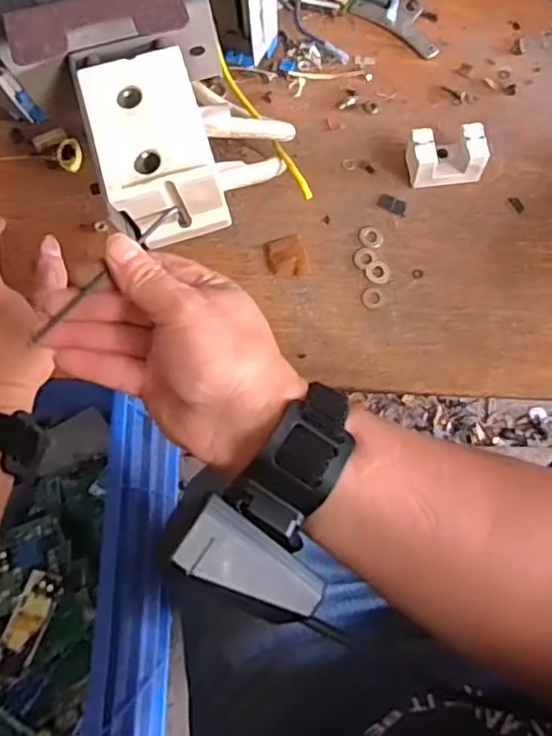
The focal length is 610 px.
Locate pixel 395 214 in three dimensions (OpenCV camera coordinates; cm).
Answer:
(8.9, -11.4, 42.7)

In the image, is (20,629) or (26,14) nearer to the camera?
(26,14)

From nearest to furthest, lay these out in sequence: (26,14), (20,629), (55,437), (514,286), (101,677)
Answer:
1. (26,14)
2. (514,286)
3. (101,677)
4. (20,629)
5. (55,437)

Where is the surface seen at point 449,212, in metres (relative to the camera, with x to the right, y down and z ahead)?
(0.129, -0.115, 0.426)

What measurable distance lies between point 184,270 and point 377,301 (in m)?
0.152

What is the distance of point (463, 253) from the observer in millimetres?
419

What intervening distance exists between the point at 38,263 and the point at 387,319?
0.752 feet

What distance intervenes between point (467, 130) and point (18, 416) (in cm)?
34.5

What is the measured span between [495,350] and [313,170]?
18.5 centimetres

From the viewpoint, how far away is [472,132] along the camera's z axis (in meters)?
0.396

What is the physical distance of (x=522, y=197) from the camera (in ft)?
1.394

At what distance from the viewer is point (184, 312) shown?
291mm

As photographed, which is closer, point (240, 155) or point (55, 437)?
point (240, 155)

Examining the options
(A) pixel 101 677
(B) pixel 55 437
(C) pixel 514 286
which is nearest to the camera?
(C) pixel 514 286

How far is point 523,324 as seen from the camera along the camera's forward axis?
408 mm

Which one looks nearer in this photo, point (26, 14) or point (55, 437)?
point (26, 14)

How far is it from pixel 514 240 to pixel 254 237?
18.9cm

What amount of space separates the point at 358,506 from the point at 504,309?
20.0 centimetres

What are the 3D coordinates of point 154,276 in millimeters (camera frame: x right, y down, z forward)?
(-59, -47, 302)

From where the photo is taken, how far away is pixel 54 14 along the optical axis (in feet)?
0.848

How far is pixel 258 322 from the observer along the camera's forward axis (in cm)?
30.1

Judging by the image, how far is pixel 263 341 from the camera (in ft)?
0.970

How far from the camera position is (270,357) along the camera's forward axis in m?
0.293
